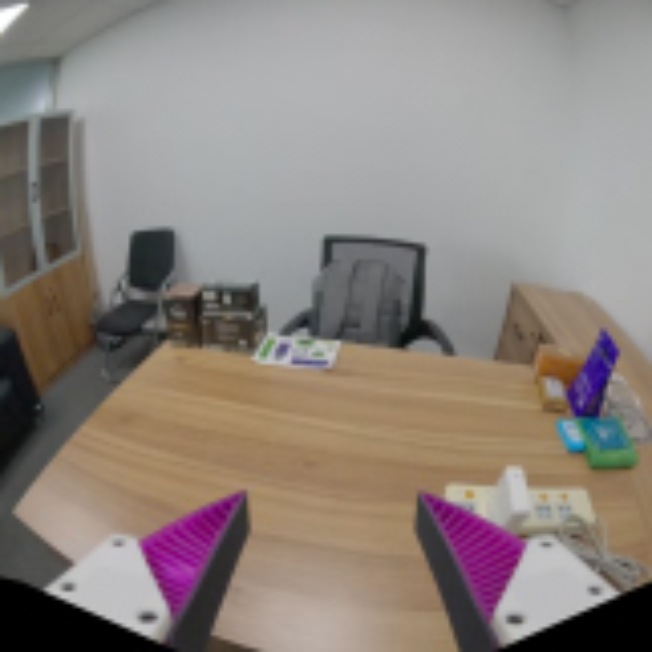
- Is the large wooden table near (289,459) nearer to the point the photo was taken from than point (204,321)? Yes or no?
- Yes.
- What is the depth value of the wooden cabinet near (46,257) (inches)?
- 69.5 inches.
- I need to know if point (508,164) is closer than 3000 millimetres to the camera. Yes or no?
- Yes.
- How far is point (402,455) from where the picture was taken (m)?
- 0.567 metres.
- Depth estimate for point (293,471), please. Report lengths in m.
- 0.534 metres.
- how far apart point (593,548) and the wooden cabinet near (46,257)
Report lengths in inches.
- 111.0 inches.
